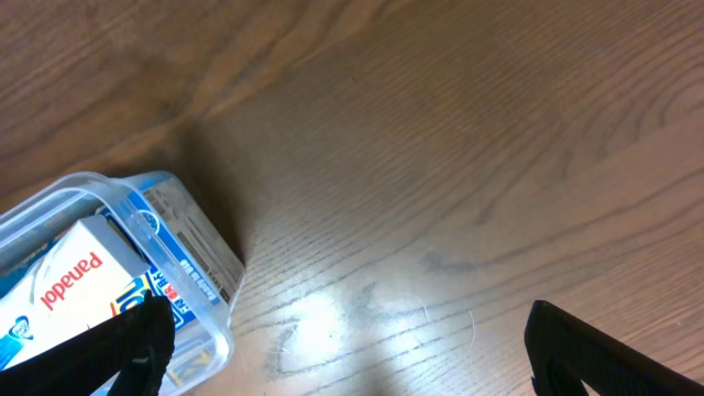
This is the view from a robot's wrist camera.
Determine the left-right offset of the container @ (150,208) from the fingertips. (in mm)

Left by 115mm.

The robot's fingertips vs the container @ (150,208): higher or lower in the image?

Lower.

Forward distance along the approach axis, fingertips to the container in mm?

110mm.

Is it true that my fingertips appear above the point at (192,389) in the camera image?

Yes.

